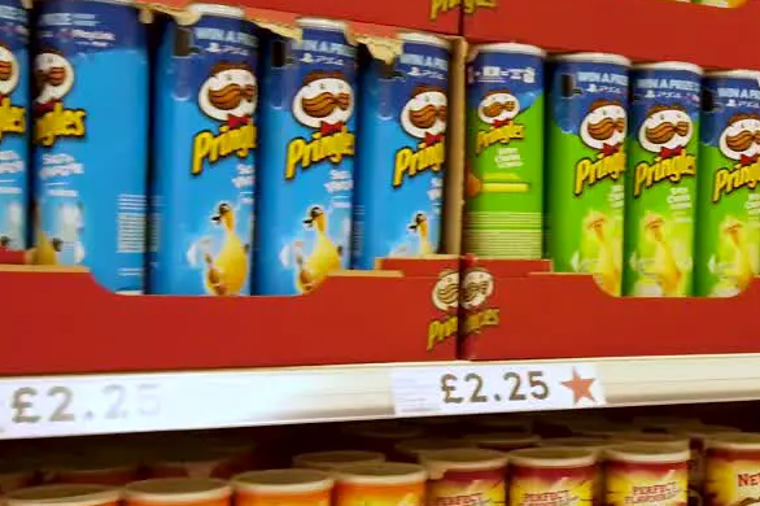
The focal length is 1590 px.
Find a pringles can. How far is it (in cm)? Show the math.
Position in the image: (204, 153)
Endpoints: (197, 293), (210, 4)
Size in the image = sqrt((210 - 197)**2 + (293 - 4)**2) = 289 px
Real size ~ 20.3 cm
Depth = focal length * real size / size in the image = 1590 * 20.3 / 289 = 111.7 cm
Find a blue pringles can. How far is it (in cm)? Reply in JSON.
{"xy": [91, 135], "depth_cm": 107.6}
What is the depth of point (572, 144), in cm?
125.5
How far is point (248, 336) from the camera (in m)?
1.100
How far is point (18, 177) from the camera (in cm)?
105.7
